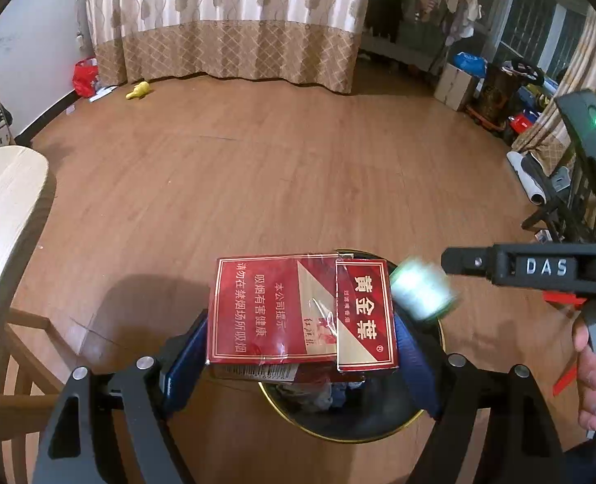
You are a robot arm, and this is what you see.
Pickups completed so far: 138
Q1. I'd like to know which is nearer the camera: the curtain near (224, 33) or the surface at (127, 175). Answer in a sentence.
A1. That's the surface at (127, 175).

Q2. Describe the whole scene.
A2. A red box with Chinese text is held between the jaws of a gripper, over a dark bin with a gold-coloured rim. Part of a wooden table and chair is on the left, and a hand and a black device marked DAS are on the right. Patterned curtains hang at the back of the room, with assorted household items piled near the right side.

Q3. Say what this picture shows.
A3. A black gripper holds a red cigarette box with Chinese writing above a dark round bin in a room with a wood-look floor.

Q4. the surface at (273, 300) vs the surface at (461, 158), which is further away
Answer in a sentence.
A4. The surface at (461, 158) is the farther one.

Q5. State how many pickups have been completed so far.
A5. 138 pickups

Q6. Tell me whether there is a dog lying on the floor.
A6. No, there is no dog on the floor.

